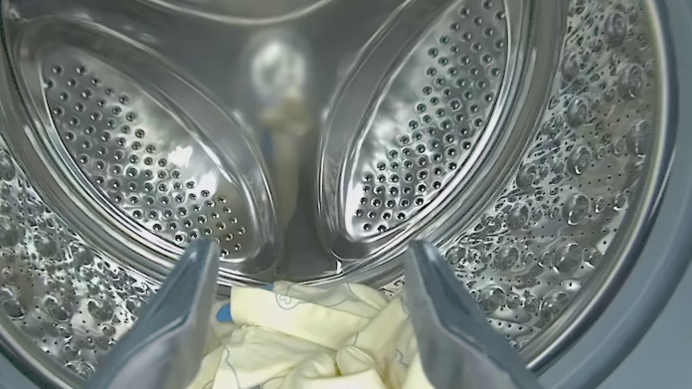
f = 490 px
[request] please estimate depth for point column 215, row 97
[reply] About 432 millimeters from the camera.
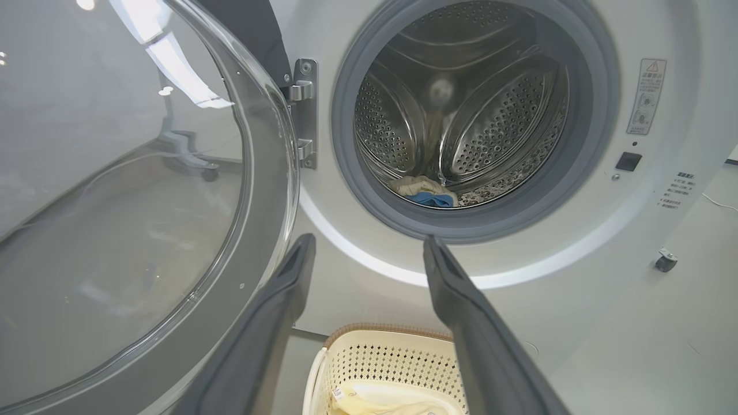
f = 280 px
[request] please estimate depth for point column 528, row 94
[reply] About 634 millimeters from the camera.
